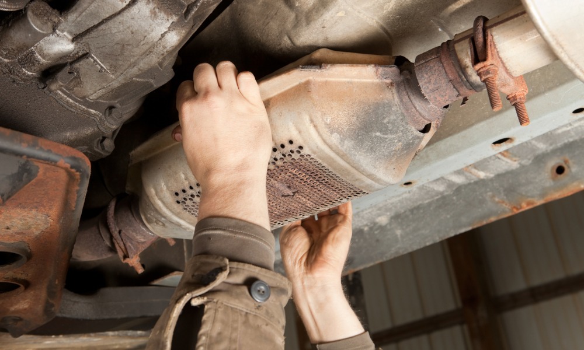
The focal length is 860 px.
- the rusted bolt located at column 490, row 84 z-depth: 101.5 centimetres.
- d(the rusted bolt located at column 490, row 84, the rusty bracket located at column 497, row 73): 1.9 centimetres.
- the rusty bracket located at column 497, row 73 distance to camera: 102.2 centimetres.
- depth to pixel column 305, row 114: 109.8 centimetres.
